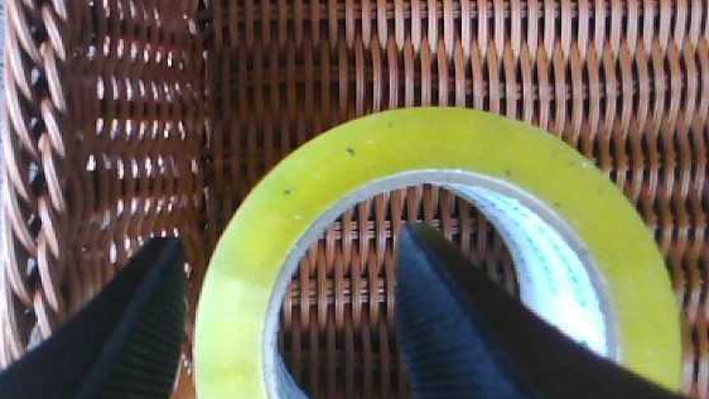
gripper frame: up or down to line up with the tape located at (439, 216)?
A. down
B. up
A

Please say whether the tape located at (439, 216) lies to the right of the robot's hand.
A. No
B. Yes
B

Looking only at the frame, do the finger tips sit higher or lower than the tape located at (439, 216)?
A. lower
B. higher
A

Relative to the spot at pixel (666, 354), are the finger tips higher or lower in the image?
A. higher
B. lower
A

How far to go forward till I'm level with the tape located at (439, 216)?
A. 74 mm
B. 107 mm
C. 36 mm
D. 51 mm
A

